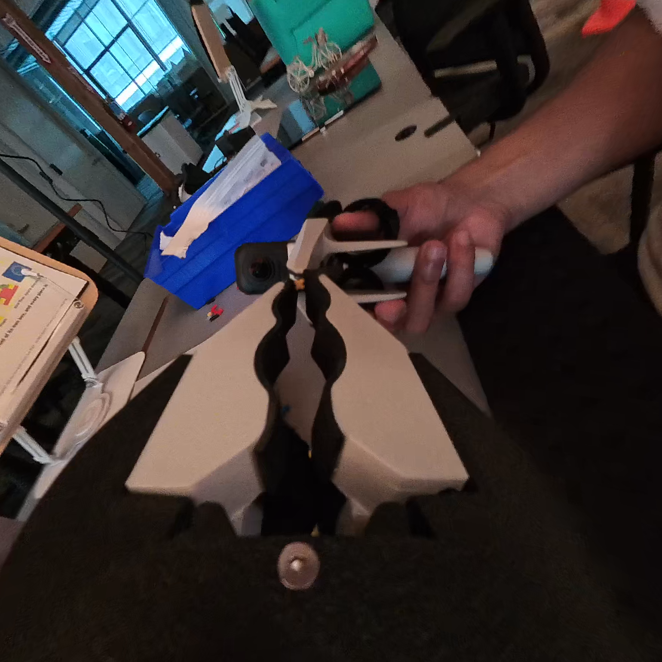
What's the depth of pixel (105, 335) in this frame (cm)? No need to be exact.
Roughly 280 centimetres.

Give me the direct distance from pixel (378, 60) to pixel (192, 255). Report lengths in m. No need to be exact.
About 0.75 metres, straight-line.

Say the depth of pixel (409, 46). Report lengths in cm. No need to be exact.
I'd estimate 117 centimetres.

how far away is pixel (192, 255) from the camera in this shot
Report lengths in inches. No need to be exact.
About 20 inches.

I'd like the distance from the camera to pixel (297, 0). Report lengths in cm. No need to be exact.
Approximately 101 centimetres.

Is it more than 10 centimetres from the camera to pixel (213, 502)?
no

